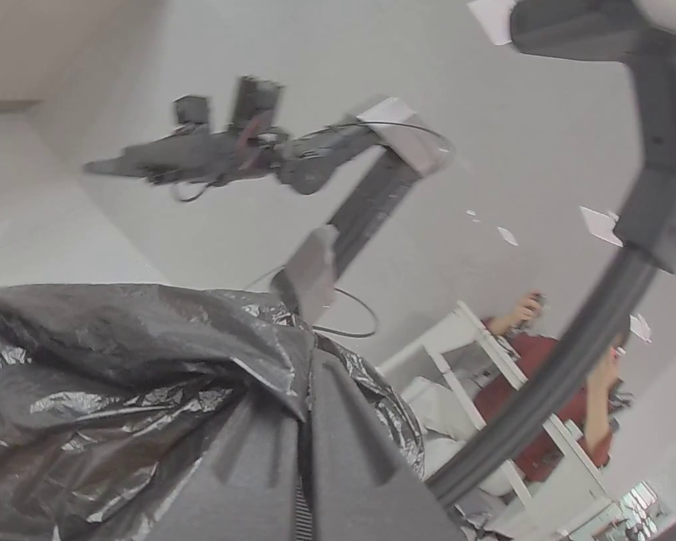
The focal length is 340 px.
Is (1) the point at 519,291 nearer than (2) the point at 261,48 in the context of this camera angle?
No

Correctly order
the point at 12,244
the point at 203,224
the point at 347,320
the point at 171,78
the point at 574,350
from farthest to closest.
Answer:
the point at 347,320, the point at 203,224, the point at 171,78, the point at 12,244, the point at 574,350

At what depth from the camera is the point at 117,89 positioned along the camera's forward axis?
868 millimetres

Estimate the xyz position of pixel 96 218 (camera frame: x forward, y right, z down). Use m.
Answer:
(1.032, -0.848, -0.144)

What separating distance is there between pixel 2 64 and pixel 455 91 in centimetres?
141.4

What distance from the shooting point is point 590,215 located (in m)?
1.373

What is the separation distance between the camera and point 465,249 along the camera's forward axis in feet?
4.392

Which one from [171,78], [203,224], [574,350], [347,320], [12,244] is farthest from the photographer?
[347,320]

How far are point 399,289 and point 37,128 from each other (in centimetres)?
150.0

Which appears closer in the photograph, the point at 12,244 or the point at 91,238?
the point at 12,244

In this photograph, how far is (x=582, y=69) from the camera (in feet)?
3.410

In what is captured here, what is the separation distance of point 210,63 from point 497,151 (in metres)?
1.064

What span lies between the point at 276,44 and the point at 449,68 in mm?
596

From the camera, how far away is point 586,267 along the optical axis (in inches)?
58.76

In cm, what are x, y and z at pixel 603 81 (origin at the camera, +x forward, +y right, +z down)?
(108.6, 113.2, -69.2)

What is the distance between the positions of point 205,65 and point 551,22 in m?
1.054

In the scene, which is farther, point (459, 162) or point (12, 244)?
point (459, 162)

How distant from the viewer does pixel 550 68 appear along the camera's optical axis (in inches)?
41.04

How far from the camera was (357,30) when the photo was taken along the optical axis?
913 millimetres

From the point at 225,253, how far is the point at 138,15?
875 mm

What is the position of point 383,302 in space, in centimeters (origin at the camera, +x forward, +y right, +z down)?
(138.4, 18.0, 12.7)

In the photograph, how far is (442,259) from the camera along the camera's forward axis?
4.405 ft

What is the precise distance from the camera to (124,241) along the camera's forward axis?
3.629 feet
